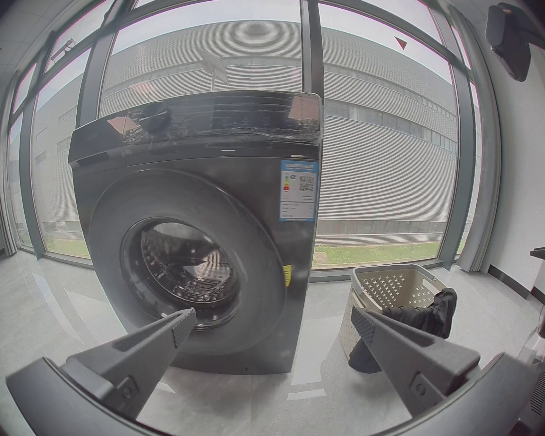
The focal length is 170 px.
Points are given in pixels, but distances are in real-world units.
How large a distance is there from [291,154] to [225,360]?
1.978 ft

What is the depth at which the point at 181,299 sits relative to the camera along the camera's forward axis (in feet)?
1.360

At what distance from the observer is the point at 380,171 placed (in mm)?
942

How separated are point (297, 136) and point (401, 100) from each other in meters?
1.199

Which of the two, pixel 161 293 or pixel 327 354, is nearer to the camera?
pixel 161 293

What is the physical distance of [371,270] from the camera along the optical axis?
0.593 m

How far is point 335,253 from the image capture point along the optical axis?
3.540 feet

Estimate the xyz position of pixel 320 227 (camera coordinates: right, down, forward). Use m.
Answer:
(0.305, 0.059, 1.028)

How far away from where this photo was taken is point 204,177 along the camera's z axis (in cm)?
26.9

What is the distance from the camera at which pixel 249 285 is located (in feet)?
0.998

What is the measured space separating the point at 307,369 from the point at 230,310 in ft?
1.463

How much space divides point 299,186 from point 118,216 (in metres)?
0.354

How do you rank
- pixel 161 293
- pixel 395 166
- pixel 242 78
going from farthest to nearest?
pixel 395 166
pixel 242 78
pixel 161 293

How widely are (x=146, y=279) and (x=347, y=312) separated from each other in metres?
0.706

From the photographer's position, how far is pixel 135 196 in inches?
9.55

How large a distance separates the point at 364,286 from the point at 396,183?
0.786m

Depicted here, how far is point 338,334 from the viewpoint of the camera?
63.7cm

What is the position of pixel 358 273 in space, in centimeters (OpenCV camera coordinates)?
(33.8, 21.6, 58.9)

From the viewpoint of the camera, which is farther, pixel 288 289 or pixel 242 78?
pixel 242 78

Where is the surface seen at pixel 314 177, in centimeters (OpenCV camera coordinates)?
(7.5, -7.2, 28.6)

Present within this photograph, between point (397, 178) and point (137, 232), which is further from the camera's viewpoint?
point (397, 178)

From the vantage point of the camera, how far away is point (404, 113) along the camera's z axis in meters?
0.841

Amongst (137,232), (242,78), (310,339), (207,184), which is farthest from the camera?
(242,78)
